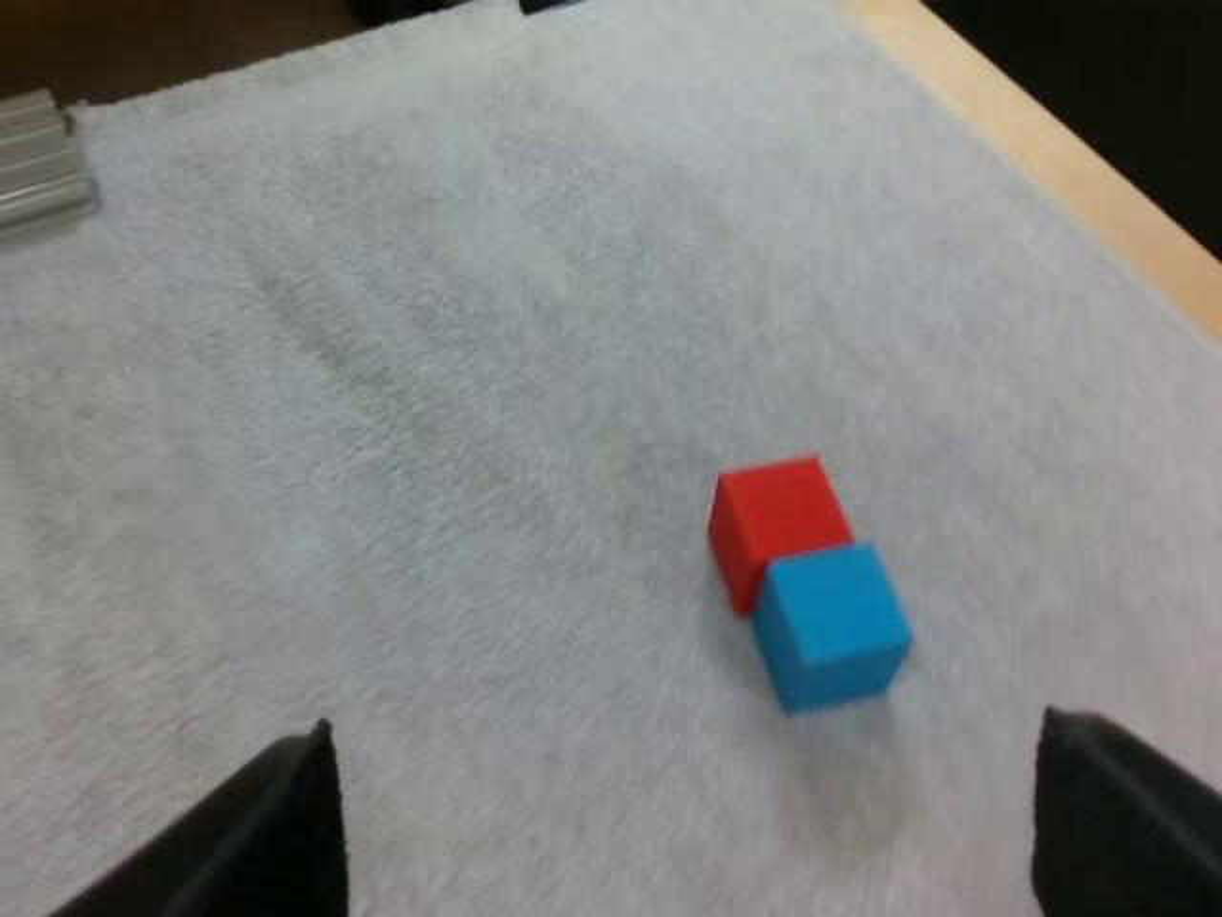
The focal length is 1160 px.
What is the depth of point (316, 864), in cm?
9.7
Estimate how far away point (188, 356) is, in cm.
49.1
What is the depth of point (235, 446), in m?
0.465
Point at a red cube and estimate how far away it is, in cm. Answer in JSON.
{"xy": [774, 511], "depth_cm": 41.1}
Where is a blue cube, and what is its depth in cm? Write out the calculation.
Position in the image: (829, 625)
Endpoints: (812, 553), (848, 700)
Size in pixels = sqrt((848 - 812)^2 + (700 - 553)^2) = 151 px
Actual size: about 5.3 cm
Distance from the camera = focal length * actual size / size in pixels = 1160 * 5.3 / 151 = 40.7 cm
